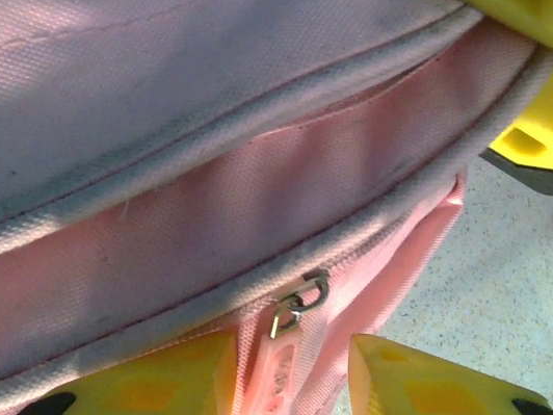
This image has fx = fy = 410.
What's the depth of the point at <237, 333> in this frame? Around 8.7 centimeters
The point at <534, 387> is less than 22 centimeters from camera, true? No
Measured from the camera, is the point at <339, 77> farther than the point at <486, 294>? No
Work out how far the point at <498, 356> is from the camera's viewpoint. Around 30.7 centimeters
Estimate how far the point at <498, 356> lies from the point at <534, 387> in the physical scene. Around 5.6 centimeters
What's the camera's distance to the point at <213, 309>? Around 8.2 centimeters
